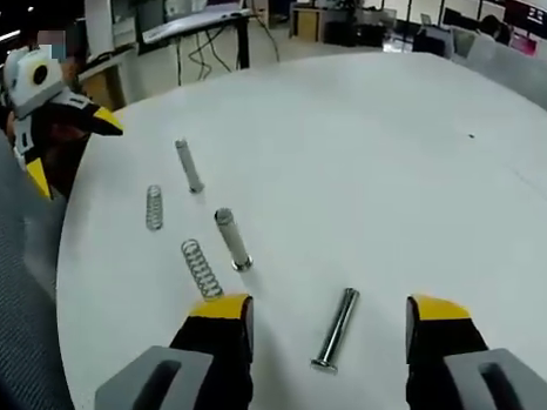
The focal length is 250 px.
depth margin the spot at pixel (311,42) over the fallen pin @ (335,327) (centimeters)	373
closer to viewer the spot at pixel (431,41) vs the spot at pixel (514,102)	spot at pixel (514,102)
shallower of the spot at pixel (467,64) and the spot at pixel (376,195)	spot at pixel (376,195)
farther object (the spot at pixel (305,61) | the spot at pixel (106,197))	spot at pixel (305,61)
